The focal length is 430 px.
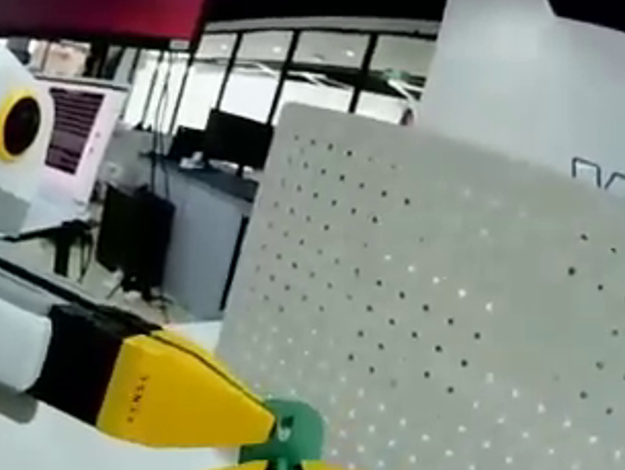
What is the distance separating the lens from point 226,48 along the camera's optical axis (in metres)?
5.212

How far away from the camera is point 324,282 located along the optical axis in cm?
43.1

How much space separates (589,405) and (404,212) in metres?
0.225

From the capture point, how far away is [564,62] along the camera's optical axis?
7.542ft

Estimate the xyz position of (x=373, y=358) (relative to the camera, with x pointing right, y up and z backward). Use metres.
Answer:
(0.058, -0.113, -0.387)

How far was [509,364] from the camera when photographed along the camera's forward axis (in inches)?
11.92

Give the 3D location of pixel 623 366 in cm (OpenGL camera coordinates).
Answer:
(22.6, -8.9, -24.2)

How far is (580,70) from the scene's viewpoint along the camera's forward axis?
7.330 ft

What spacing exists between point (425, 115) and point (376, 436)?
8.732ft

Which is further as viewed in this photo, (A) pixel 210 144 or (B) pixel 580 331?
(A) pixel 210 144

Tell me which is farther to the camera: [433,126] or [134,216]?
[433,126]

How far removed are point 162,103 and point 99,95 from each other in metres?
5.335

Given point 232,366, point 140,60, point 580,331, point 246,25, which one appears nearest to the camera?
point 580,331

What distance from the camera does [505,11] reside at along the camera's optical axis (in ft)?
7.913

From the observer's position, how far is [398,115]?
3653 mm

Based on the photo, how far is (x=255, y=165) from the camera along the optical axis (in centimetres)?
285.1

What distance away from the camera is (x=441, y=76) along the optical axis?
2.684 m

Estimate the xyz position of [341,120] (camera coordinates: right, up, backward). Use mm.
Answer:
(30, 116, -428)

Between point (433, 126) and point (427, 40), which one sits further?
point (427, 40)

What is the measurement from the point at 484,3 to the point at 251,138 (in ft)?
6.188

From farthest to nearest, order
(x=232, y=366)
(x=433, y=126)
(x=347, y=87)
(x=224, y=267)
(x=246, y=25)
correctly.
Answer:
(x=246, y=25), (x=347, y=87), (x=433, y=126), (x=224, y=267), (x=232, y=366)

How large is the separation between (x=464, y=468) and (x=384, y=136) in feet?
1.000

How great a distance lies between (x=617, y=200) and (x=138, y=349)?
312mm
